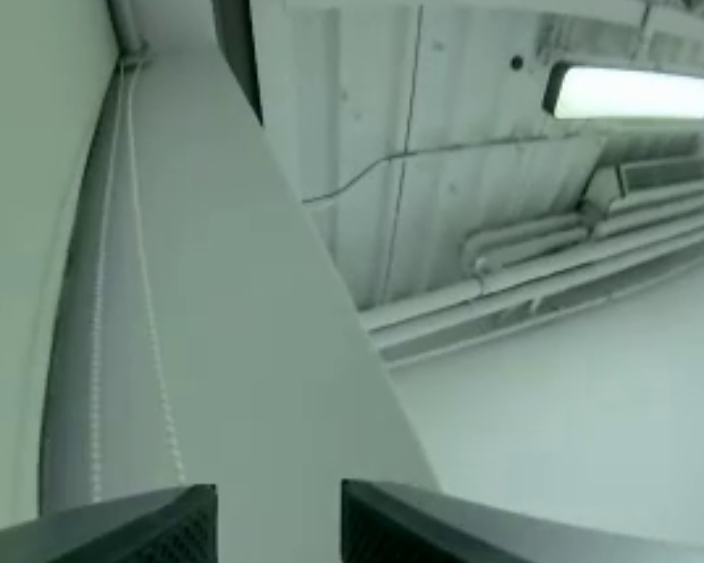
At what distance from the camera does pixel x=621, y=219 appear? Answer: Somewhere near 2211 millimetres.
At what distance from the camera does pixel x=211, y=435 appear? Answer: Somewhere near 223 millimetres.
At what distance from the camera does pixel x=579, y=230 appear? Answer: Somewhere near 2238 millimetres.
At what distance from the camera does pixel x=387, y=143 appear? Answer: Somewhere near 1593 millimetres.
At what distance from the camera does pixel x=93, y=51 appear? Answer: Somewhere near 489 millimetres.
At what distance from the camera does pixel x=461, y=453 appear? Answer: Somewhere near 1867 millimetres.
